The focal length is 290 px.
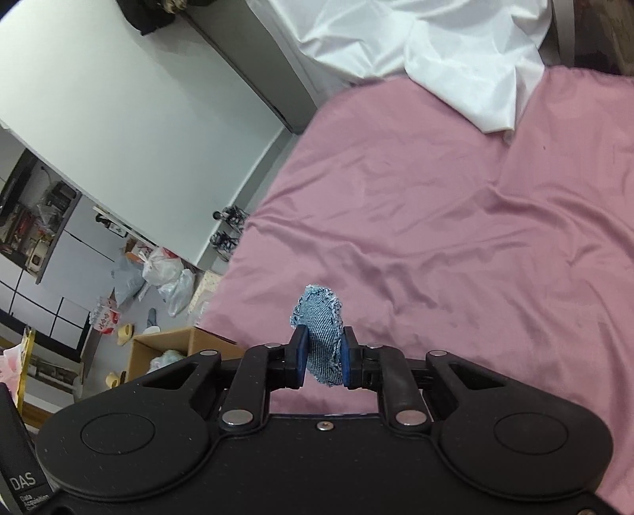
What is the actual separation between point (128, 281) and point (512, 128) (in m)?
2.111

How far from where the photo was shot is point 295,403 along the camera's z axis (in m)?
0.272

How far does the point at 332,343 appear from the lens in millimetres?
131

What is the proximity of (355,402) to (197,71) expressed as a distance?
1449mm

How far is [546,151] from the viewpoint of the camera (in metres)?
0.227

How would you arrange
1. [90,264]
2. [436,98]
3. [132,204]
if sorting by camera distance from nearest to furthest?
1. [436,98]
2. [132,204]
3. [90,264]

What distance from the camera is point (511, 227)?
22.4cm

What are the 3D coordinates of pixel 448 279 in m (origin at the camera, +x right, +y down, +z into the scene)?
(0.106, 0.016, 0.238)

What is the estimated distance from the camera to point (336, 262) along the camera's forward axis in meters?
0.314

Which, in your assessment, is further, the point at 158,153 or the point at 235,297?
the point at 158,153

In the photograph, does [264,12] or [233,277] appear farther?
[264,12]

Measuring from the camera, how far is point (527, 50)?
29.9 centimetres

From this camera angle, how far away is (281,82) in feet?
3.984

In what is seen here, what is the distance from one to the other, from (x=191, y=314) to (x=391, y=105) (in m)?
1.141

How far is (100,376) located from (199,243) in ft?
4.881

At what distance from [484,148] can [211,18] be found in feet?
4.391

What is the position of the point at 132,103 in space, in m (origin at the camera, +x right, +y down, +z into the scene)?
(-0.806, -0.658, 0.911)

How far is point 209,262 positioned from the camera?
133.0 cm

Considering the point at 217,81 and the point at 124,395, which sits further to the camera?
the point at 217,81

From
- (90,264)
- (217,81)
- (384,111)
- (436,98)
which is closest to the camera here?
(436,98)

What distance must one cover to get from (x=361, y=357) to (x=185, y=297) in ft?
4.471

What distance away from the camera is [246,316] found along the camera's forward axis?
369 mm

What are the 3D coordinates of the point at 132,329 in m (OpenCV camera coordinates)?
(-1.215, 0.433, 1.542)
